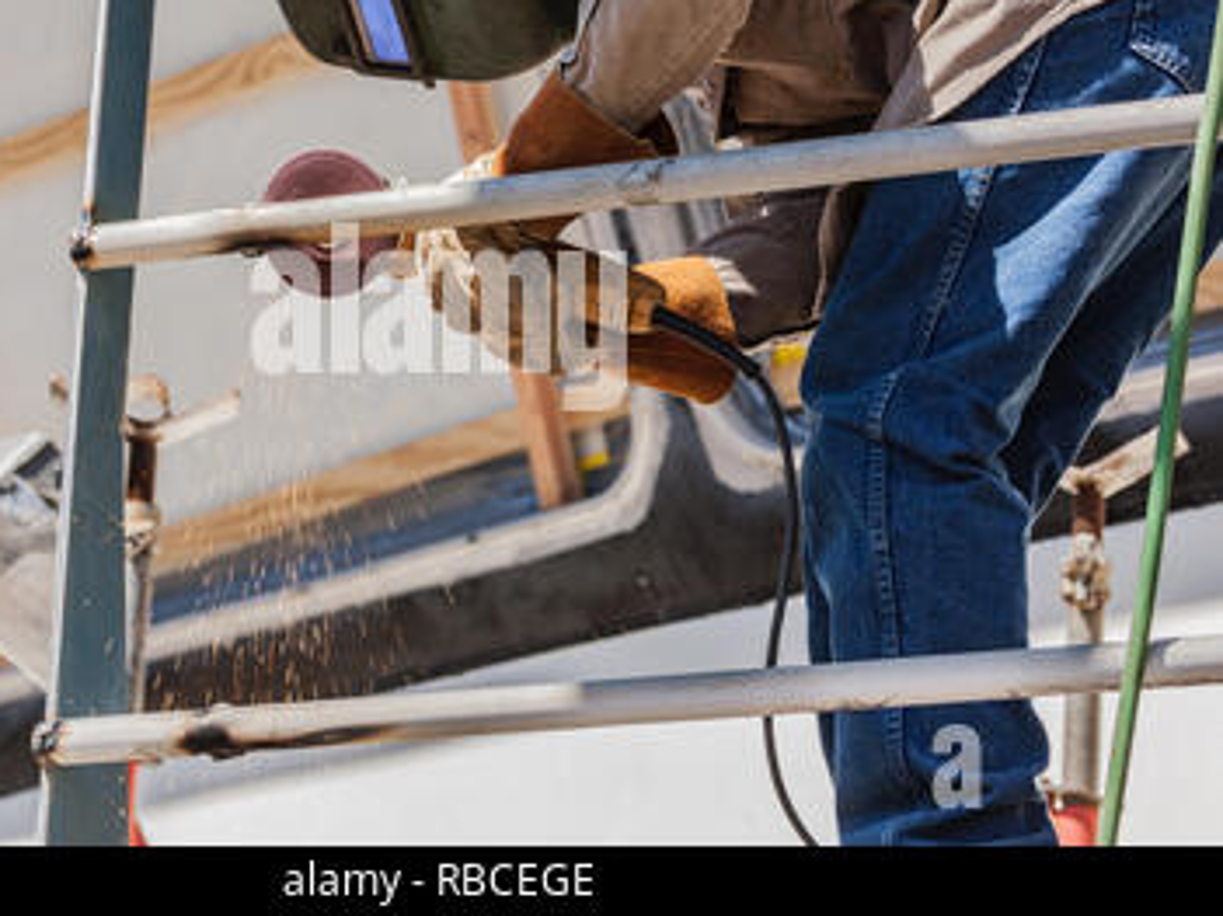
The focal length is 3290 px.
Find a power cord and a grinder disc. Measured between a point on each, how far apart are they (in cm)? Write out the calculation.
Power cord: pixel (792, 524), depth ≈ 266.5 cm
Grinder disc: pixel (329, 255), depth ≈ 271.4 cm
Gap across the image ≈ 43.6 cm
Depth gap = 271.4 − 266.5 = 4.9 cm
Total distance = √(gap across the image² + depth gap²) = √(43.6² + 4.9²) = 43.9 cm
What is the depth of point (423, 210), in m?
2.342
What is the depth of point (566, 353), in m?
2.779
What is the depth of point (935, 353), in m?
2.500
